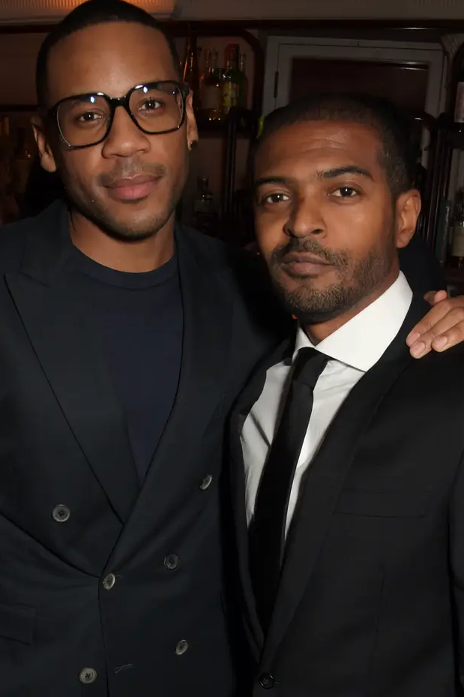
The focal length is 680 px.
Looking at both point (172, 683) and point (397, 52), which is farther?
point (397, 52)

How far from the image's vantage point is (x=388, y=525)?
104cm

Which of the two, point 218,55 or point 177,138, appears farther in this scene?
point 218,55

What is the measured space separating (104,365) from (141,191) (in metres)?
0.34

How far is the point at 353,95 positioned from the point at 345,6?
261 centimetres

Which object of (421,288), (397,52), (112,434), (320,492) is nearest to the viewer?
(320,492)

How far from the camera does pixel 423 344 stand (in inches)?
43.7

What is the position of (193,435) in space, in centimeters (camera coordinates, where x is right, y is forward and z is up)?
(-7, 134, -17)

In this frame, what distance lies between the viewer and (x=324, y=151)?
3.89 ft

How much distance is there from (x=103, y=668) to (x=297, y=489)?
54 centimetres

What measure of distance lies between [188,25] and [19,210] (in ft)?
6.18

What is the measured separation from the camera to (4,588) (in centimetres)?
129

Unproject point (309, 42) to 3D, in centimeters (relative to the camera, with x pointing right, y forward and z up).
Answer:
(43, 381, 170)

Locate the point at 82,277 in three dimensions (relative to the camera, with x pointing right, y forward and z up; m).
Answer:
(-0.30, 1.36, 0.14)

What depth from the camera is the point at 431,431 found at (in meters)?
1.02

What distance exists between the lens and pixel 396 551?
104 cm

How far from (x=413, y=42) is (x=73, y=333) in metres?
3.20

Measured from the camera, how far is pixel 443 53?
3683 mm

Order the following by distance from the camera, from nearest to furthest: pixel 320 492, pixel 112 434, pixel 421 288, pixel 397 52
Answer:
pixel 320 492 < pixel 112 434 < pixel 421 288 < pixel 397 52

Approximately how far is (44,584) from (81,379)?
393mm

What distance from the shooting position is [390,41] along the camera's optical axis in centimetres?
373

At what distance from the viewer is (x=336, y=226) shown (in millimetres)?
1183

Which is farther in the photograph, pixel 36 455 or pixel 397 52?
pixel 397 52
